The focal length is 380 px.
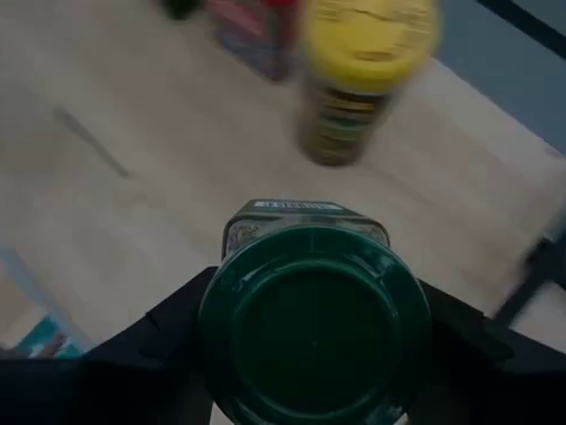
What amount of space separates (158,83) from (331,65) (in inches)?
6.06

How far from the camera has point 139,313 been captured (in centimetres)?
36.9

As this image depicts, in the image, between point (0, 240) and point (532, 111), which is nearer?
point (0, 240)

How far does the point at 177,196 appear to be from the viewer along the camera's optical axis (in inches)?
9.50

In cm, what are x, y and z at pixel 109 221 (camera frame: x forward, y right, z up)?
(38.5, -17.9, -0.9)

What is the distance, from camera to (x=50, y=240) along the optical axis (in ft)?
1.248

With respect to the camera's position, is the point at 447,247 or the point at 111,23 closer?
the point at 447,247

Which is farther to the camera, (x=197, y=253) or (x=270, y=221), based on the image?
(x=197, y=253)

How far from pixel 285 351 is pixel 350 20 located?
0.406 ft

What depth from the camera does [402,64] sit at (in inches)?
5.67

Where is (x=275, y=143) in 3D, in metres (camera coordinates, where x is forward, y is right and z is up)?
(0.247, -0.005, 0.044)

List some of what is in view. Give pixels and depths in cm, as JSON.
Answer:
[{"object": "green-capped jar", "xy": [314, 313], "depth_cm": 7.1}]

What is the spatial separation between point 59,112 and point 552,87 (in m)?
1.358

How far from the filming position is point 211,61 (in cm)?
25.8

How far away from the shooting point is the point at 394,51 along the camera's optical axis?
14.3 centimetres

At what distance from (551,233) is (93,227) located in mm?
385

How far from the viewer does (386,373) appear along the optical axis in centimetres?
7.2

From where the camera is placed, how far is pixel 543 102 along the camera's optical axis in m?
1.194
